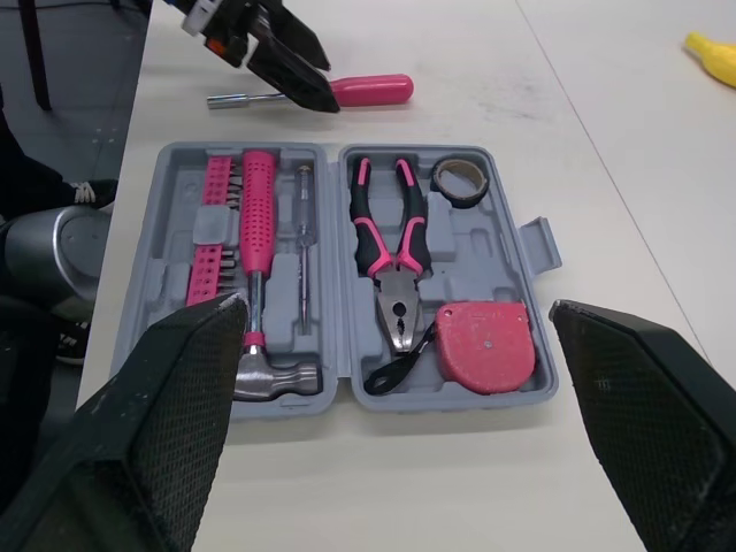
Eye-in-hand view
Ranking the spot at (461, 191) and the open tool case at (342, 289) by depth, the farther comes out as the spot at (461, 191).
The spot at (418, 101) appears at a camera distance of 15.8 inches.
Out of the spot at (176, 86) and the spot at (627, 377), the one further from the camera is the spot at (176, 86).
